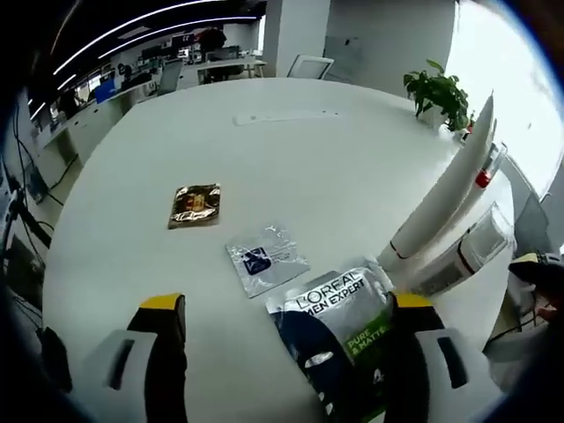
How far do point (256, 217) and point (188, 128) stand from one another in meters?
0.31

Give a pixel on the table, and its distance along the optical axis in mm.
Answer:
(291, 150), 301 mm

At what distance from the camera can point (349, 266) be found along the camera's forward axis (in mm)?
172

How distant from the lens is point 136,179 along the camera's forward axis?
0.23 meters

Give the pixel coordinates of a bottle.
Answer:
(467, 252)

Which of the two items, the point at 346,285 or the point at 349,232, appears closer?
the point at 346,285

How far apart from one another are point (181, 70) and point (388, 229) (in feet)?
6.44

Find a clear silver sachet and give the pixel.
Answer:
(264, 257)

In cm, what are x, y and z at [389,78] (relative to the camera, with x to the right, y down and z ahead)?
(144.9, -185.5, 182.6)

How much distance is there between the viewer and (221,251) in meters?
0.17

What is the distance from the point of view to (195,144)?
300mm

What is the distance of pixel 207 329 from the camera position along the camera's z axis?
12.4cm

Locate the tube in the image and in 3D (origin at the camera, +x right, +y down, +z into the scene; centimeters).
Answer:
(441, 202), at (10.7, -0.6, 9.5)

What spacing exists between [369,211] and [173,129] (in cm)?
43.9

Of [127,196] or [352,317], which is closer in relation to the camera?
[352,317]

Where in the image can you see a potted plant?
(437,92)

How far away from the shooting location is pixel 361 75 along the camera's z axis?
7.151 feet

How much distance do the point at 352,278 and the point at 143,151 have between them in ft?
1.40

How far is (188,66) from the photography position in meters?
1.77

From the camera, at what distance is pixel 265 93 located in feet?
1.77

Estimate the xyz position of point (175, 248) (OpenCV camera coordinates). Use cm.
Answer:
(-11.7, 4.0, 17.0)

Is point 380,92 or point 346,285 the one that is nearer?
point 346,285

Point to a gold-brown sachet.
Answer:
[195,204]
